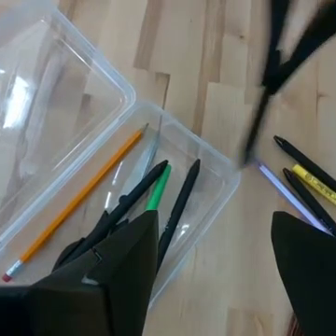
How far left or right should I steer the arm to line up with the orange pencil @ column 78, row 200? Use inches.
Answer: Left 4.6 in
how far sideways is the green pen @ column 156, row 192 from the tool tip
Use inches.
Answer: Left 1.7 in
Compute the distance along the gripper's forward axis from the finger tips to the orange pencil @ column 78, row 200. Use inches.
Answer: 6.6 in
